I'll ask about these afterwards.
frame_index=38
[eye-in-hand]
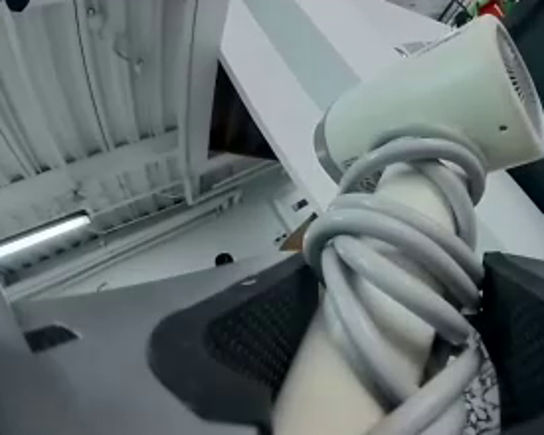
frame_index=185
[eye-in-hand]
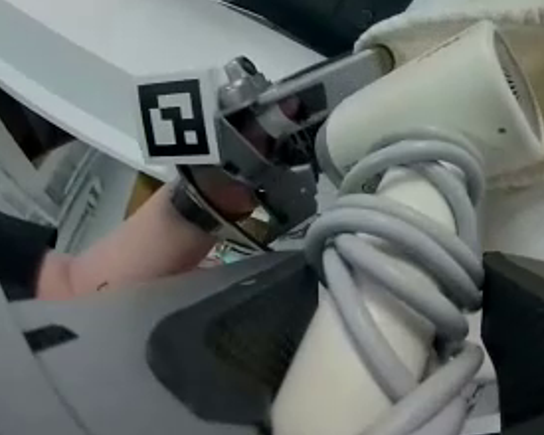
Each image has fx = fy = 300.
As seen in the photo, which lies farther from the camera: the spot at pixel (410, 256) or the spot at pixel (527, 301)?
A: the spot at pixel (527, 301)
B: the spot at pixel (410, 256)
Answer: B
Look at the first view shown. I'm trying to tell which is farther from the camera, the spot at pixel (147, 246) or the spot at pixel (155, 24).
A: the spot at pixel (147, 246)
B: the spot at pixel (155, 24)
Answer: A
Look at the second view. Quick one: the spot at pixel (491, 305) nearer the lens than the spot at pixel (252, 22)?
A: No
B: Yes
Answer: B
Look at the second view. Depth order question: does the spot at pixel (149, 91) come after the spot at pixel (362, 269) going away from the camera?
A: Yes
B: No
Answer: A
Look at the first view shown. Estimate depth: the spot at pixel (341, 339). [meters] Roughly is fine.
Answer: 0.1 meters
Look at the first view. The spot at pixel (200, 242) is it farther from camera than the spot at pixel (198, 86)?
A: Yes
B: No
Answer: A
